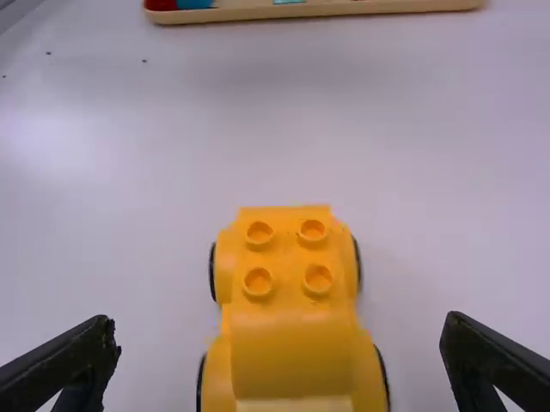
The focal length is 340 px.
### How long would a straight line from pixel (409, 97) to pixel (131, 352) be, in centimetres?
24.3 centimetres

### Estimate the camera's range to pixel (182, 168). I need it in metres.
0.212 metres

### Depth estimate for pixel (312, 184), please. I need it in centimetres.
19.8 centimetres

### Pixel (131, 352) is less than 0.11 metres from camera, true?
no

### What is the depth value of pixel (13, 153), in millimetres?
230 millimetres

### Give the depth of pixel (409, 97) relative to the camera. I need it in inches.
9.9 inches

